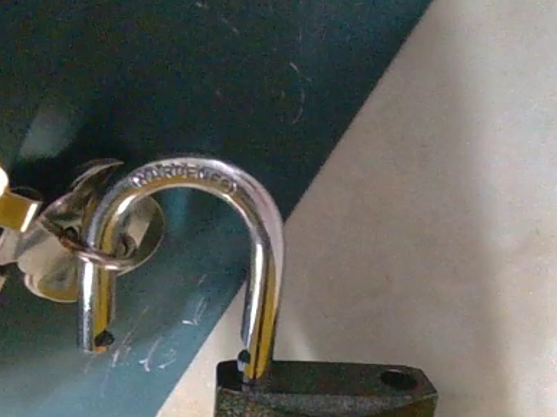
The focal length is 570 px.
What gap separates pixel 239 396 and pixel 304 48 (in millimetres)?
51

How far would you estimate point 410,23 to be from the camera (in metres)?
0.10

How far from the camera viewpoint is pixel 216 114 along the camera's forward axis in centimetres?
8.2

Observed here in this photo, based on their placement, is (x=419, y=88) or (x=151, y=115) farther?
(x=419, y=88)

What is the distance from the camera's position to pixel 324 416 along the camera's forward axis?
7.5 centimetres

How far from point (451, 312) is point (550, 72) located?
0.133ft

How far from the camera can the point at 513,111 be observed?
90 mm

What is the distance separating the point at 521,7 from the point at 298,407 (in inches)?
2.78

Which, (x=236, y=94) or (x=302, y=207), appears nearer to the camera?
(x=236, y=94)

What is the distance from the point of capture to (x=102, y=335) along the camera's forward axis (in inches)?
3.10

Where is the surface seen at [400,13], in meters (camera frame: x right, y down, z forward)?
(0.020, -0.032, 0.096)

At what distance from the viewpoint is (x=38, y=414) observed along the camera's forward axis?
94mm

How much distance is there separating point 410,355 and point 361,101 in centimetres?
4.6

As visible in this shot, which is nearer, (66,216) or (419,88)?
(66,216)

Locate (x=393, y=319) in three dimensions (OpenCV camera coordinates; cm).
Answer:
(2.0, 2.0, 9.7)

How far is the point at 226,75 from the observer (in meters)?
0.08

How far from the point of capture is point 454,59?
96 millimetres

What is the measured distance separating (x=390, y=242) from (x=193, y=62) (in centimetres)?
4.6

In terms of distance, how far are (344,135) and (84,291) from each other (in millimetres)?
55

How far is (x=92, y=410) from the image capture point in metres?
0.10

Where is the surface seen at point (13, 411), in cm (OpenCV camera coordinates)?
(-4.3, 3.3, 9.0)
